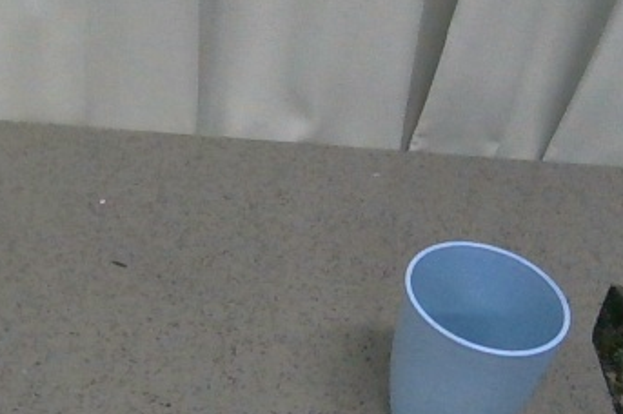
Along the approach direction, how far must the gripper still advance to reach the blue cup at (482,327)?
That'd be 22.7 centimetres.
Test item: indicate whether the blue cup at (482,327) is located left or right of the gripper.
Hmm, right.
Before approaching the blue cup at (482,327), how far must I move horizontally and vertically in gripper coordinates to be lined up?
Move 13.7 centimetres to the right and 20.5 centimetres down.
